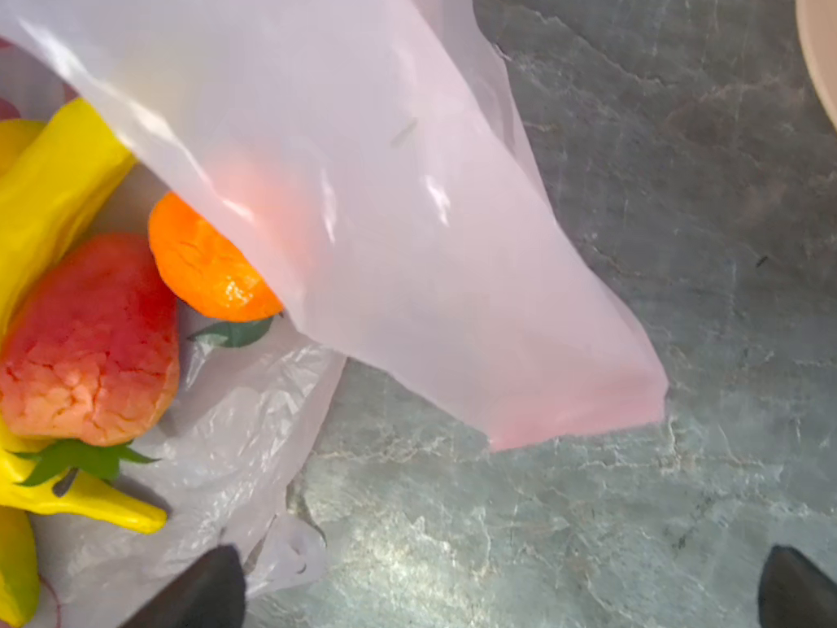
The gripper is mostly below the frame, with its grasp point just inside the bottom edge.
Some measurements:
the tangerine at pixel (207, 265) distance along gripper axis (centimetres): 11
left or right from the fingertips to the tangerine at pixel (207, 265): left
